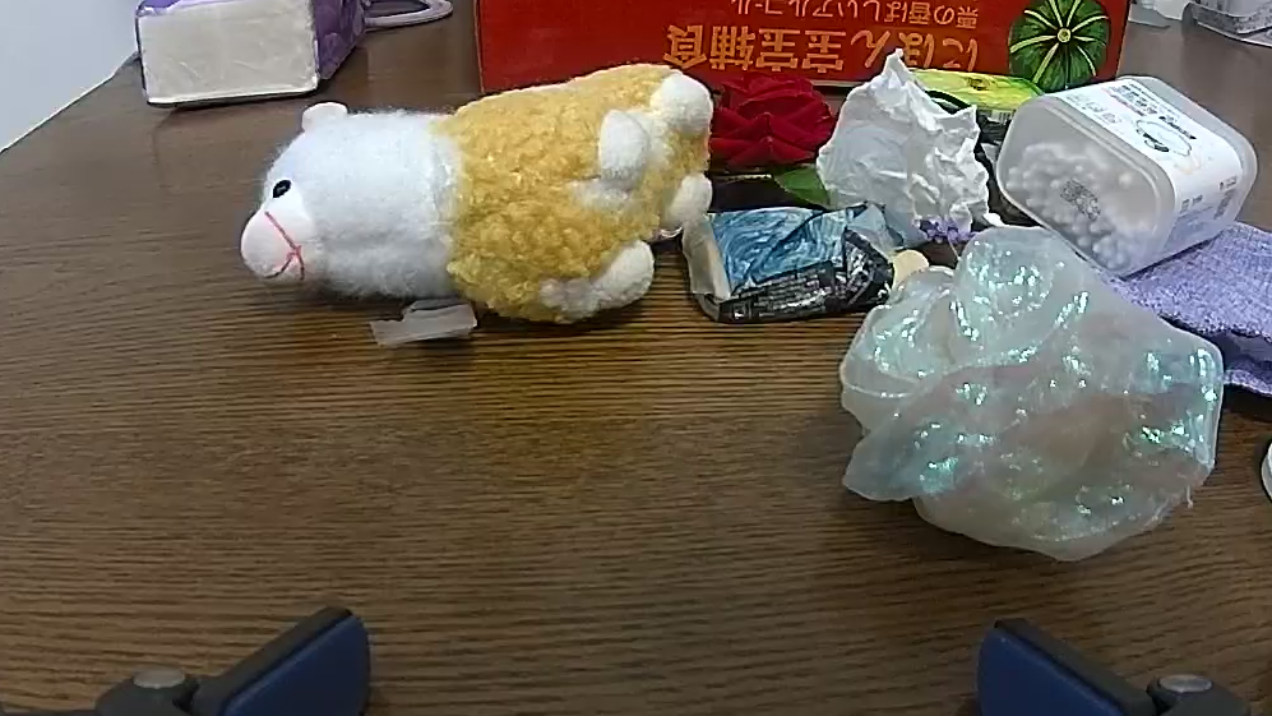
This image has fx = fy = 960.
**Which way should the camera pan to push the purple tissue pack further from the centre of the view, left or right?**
right

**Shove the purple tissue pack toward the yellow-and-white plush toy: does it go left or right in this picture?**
right

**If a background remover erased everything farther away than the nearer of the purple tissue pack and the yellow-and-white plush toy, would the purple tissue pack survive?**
no

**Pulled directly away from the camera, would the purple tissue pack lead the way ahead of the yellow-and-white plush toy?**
yes

